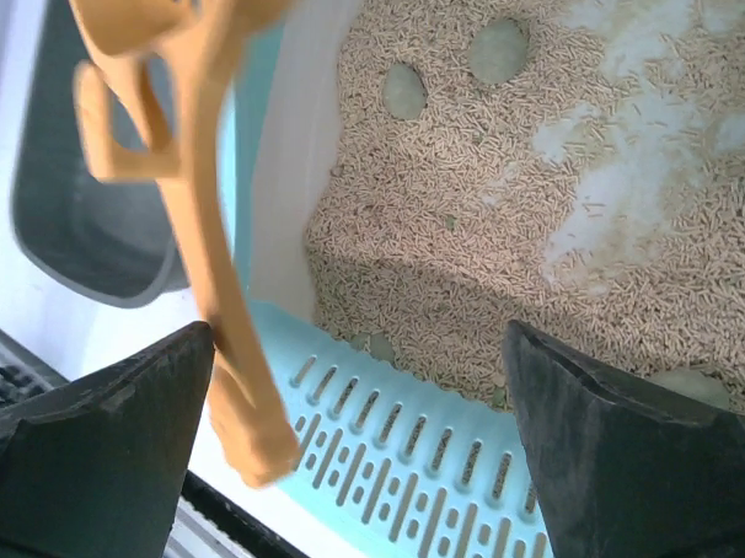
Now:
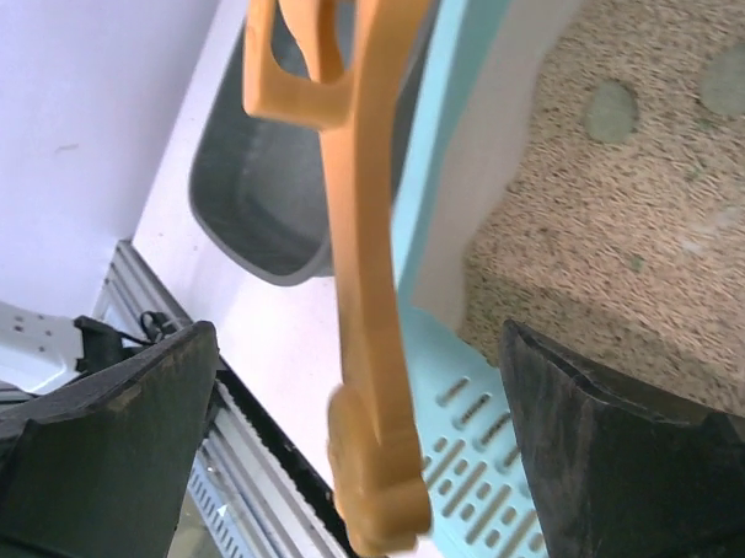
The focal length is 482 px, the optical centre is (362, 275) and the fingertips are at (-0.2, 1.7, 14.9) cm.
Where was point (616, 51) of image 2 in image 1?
[398, 36]
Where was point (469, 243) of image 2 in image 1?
[305, 231]
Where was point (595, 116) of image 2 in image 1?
[391, 96]
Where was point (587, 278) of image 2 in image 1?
[413, 243]
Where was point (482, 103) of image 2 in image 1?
[287, 96]
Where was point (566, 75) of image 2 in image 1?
[360, 62]
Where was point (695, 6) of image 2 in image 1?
out of view
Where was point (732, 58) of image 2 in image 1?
[487, 35]
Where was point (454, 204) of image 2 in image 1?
[281, 195]
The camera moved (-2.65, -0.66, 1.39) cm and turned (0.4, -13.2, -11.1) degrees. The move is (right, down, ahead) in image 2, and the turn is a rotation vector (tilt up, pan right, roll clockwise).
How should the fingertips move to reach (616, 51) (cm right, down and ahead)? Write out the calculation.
In image 1: (398, 36)
Lens distortion: small
Without the rotation = (398, 36) rotated by (-0.4, 13.2, 11.1) degrees = (561, 50)
Shift in x = 561 − 616 = -55 px
Pixels from centre = 561 − 362 = 199 px
Depth = (focal length × move right − pixels from centre × move ahead) ÷ shift = (482 × (-2.65) − 199 × 1.39) ÷ (-55) = (-1277.3 − 276.61) ÷ (-55) = -1553.91 ÷ (-55) = 28.3 cm
Right of the camera ≈ 15.1 cm
Down from the camera ≈ -13.4 cm
From the fingertips = (right, down, depth) − fingertips = (15.1, -13.4, 28.3) − (-0.2, 1.7, 14.9) = (15.3, -15.1, 13.4) cm
Between the fingers? no
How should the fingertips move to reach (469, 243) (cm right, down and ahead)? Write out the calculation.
In image 1: (305, 231)
Lens distortion: small
Without the rotation = (305, 231) rotated by (-0.4, 13.2, 11.1) degrees = (425, 235)
Shift in x = 425 − 469 = -44 px
Pixels from centre = 425 − 362 = 63 px
Depth = (focal length × move right − pixels from centre × move ahead) ÷ shift = (482 × (-2.65) − 63 × 1.39) ÷ (-44) = (-1277.3 − 87.57) ÷ (-44) = -1364.87 ÷ (-44) = 31.0 cm
Right of the camera = (x − centre x) × depth ÷ focal length = (469 − 362) × 31.0 ÷ 482 = 6.9 cm
Down from the camera = (y − centre y) × depth ÷ focal length = (243 − 275) × 31.0 ÷ 482 = -2.1 cm
From the fingertips = (right, down, depth) − fingertips = (6.9, -2.1, 31.0) − (-0.2, 1.7, 14.9) = (7.1, -3.8, 16.1) cm
Between the fingers? no
